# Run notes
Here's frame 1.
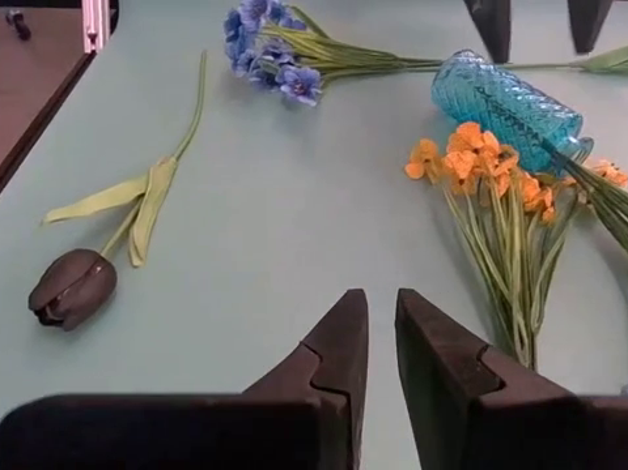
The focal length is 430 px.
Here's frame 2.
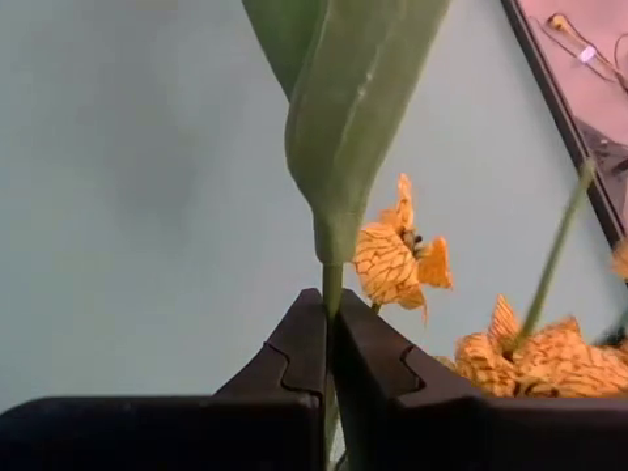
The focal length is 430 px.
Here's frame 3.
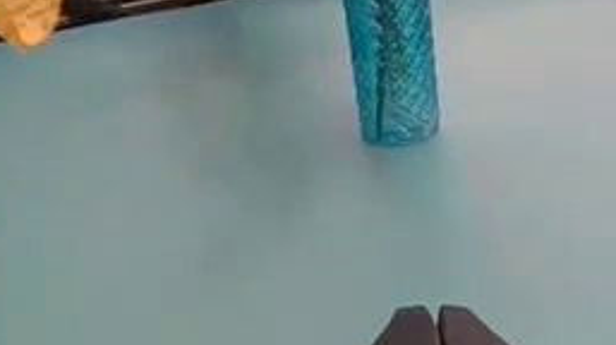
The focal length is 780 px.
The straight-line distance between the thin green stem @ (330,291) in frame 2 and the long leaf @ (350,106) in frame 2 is 4 cm.
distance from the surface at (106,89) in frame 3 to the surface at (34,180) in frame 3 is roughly 14 cm
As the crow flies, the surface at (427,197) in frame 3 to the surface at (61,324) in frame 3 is 21 cm.
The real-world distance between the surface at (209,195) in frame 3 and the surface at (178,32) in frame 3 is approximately 31 cm.
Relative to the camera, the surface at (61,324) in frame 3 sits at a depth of 40 cm.
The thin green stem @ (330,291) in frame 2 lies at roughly 9 cm from the camera.
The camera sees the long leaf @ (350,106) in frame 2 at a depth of 8 cm.
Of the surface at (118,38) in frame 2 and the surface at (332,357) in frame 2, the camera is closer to the surface at (332,357) in frame 2.
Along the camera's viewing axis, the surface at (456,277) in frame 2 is 43 cm out.
